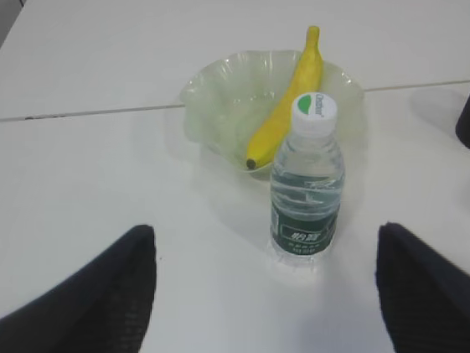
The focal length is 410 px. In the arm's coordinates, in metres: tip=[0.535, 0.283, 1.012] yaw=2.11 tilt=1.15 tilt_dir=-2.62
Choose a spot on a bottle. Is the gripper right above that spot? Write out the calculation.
Bottle: pixel (307, 170)
Where the gripper would land: below the image
Gap right in the image ≈ 0.037 m
Gap up in the image ≈ 0.138 m
Image right, in the arm's axes = (cos(yaw), sin(yaw)) = (cos(2.11), sin(2.11)) = (-0.513, 0.858)
Image up, in the arm's axes = (-sin(yaw), cos(yaw)) = (-0.858, -0.513)
Move = gap right × image right + gap up × image up = 0.037 × (-0.513, 0.858) + 0.138 × (-0.858, -0.513) = (-0.137, -0.039) m
Goal = tip + move = (0.535, 0.283) + (-0.137, -0.039) = (0.398, 0.244) m
Length of the move = √((-0.137)² + (-0.039)²) = 0.142 m
Lined up (within 0.02 m)? 0.142 ≥ 0.02, so no
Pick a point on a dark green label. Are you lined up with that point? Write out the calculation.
Dark green label: pixel (302, 237)
Where the gripper would land: below the image
Gap right in the image ≈ 0.040 m
Gap up in the image ≈ 0.127 m
Image right, in the arm's axes = (cos(yaw), sin(yaw)) = (cos(2.11), sin(2.11)) = (-0.513, 0.858)
Image up, in the arm's axes = (-sin(yaw), cos(yaw)) = (-0.858, -0.513)
Move = gap right × image right + gap up × image up = 0.040 × (-0.513, 0.858) + 0.127 × (-0.858, -0.513) = (-0.129, -0.031) m
Goal = tip + move = (0.535, 0.283) + (-0.129, -0.031) = (0.406, 0.252) m
Length of the move = √((-0.129)² + (-0.031)²) = 0.133 m
Lined up (within 0.02 m)? 0.133 ≥ 0.02, so no
